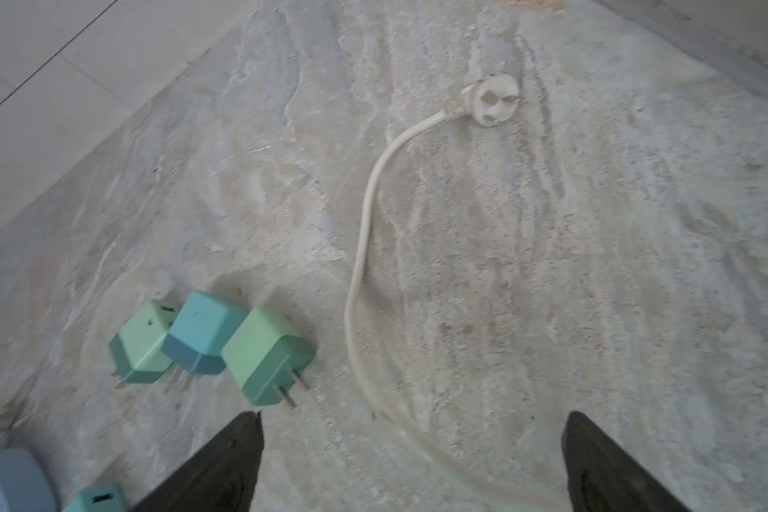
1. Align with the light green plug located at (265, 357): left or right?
For the light green plug located at (265, 357), it's left.
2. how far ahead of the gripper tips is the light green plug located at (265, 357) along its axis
Estimated 9.2 centimeters.
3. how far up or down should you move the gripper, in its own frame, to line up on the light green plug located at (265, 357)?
In the tool frame, the vertical correction needed to align with the light green plug located at (265, 357) is 6.2 centimeters down.
